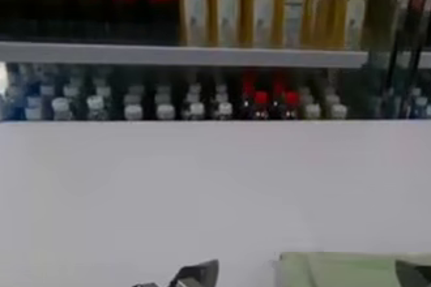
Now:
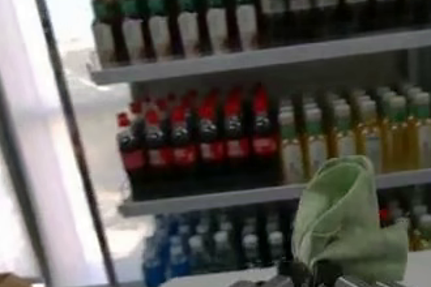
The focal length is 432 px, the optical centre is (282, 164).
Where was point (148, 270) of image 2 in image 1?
out of view
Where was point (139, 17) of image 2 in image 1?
out of view
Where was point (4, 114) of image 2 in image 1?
out of view
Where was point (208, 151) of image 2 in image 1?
out of view
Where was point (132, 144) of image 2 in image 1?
out of view
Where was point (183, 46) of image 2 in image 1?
out of view
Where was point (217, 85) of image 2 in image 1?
out of view
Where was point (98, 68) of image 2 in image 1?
out of view
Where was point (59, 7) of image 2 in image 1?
out of view
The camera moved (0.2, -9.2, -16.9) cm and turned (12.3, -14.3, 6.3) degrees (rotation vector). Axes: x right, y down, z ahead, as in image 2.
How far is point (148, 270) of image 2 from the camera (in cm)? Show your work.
In image 1: out of view, so can't triangulate
Depth by eye ≈ 123.3 cm
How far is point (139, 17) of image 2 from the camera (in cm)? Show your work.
In image 1: out of view, so can't triangulate
Depth by eye ≈ 108.6 cm
